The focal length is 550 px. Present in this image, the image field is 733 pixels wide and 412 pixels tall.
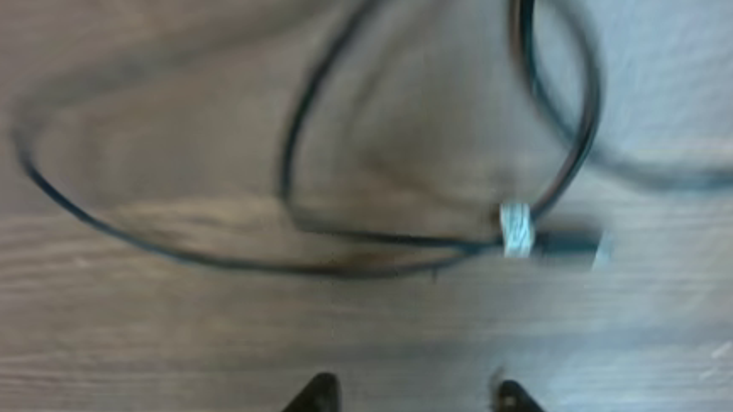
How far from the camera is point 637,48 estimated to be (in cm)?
18.8

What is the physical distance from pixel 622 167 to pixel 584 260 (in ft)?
0.126

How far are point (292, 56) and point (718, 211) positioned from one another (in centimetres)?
17.2

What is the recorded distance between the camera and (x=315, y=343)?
9.40 inches

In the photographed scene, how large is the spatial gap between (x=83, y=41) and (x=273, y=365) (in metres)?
0.156

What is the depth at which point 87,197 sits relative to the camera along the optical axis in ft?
0.822

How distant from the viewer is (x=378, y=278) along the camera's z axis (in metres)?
0.227

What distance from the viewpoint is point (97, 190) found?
0.816ft

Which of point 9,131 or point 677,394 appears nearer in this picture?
point 677,394

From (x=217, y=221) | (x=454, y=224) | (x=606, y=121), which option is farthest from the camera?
(x=217, y=221)

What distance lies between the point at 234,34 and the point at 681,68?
0.168m

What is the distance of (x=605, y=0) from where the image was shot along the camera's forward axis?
18.8 cm

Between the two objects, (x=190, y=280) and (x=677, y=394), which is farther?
(x=190, y=280)

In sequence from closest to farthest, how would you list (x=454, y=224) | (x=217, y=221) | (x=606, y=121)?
(x=606, y=121) < (x=454, y=224) < (x=217, y=221)

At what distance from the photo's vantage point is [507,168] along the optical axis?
8.13 inches

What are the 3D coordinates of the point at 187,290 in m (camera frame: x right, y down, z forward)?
(-0.077, 0.037, 0.248)

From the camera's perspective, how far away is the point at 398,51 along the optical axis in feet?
0.683

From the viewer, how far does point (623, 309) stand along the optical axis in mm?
206

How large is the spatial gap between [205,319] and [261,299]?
29 mm

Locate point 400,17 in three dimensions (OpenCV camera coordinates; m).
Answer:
(0.013, -0.070, 0.206)

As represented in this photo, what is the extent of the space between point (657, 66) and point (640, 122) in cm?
2.0

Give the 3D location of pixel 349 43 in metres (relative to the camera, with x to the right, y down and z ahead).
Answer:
(-0.006, -0.062, 0.212)

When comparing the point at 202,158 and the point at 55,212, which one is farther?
the point at 55,212
